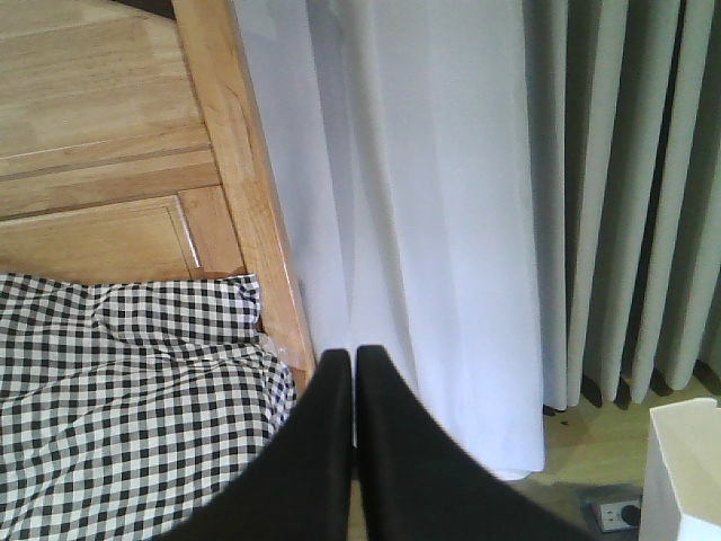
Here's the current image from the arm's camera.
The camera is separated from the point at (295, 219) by 0.937 m.
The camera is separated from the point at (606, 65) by 0.917 m.
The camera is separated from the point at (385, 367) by 0.106 m.
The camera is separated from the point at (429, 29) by 0.807 m.
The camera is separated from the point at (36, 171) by 0.773 m.
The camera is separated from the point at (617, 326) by 1.179 m.
